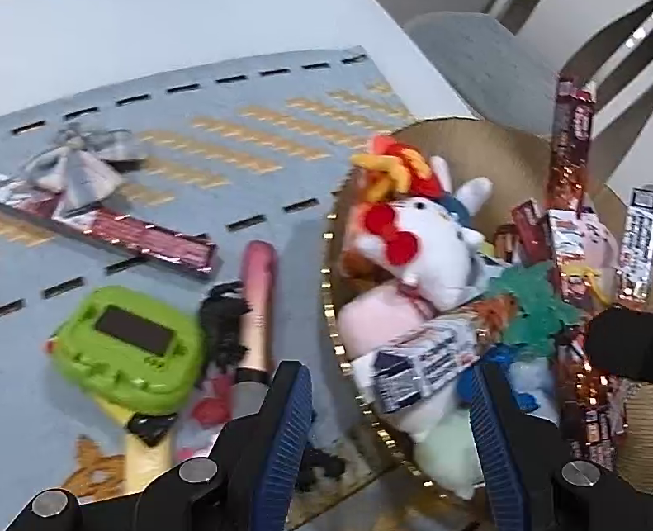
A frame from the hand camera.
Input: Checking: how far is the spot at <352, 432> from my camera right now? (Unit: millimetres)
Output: From the lens, the spot at <352, 432> is about 268 mm away.
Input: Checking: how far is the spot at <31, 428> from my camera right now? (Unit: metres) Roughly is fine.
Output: The spot at <31, 428> has a depth from the camera of 0.22 m.
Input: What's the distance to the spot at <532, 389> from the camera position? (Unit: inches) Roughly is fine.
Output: From the viewpoint of this photo, the spot at <532, 389> is 9 in away.
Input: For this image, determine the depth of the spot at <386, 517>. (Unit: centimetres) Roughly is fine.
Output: The spot at <386, 517> lies at roughly 25 cm from the camera.
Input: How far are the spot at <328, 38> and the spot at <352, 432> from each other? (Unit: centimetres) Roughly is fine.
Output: The straight-line distance between the spot at <328, 38> and the spot at <352, 432> is 34 cm.
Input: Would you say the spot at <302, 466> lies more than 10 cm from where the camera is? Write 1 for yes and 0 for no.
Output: 1
